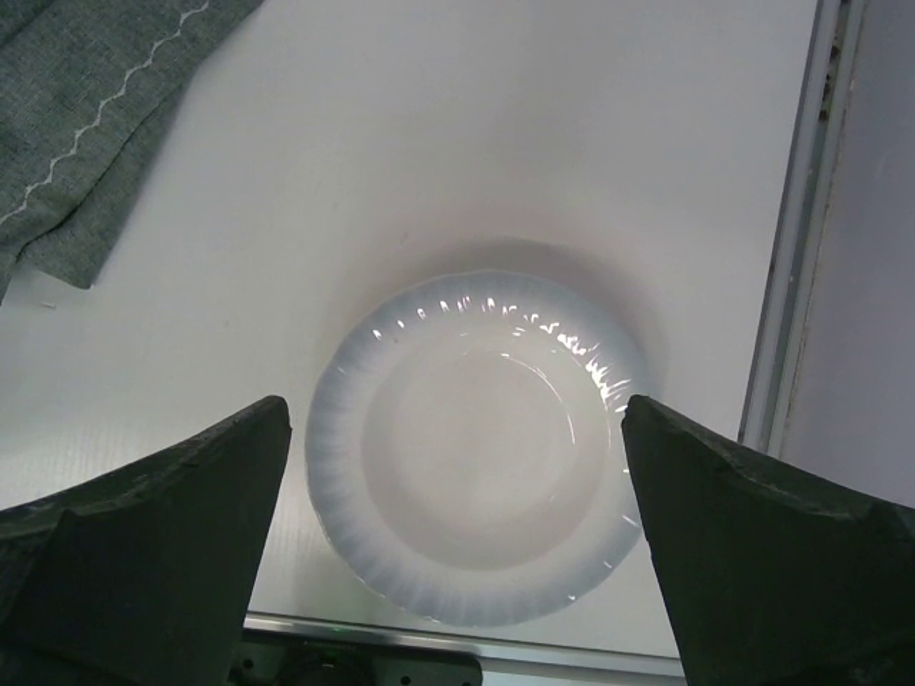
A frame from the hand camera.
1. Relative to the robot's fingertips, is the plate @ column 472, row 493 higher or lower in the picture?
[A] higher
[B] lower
B
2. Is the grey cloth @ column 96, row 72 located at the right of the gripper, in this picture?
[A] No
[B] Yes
A
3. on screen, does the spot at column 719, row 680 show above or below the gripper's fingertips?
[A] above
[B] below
B
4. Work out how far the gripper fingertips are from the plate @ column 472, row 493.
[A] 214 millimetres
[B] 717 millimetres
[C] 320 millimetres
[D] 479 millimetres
A
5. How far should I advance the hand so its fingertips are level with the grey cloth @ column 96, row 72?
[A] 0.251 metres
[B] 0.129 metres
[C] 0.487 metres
A
